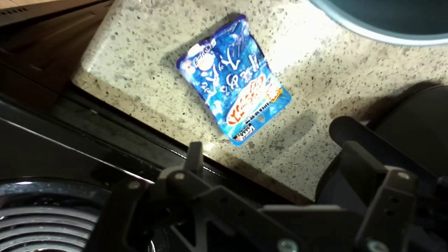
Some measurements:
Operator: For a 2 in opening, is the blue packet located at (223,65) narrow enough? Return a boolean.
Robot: false
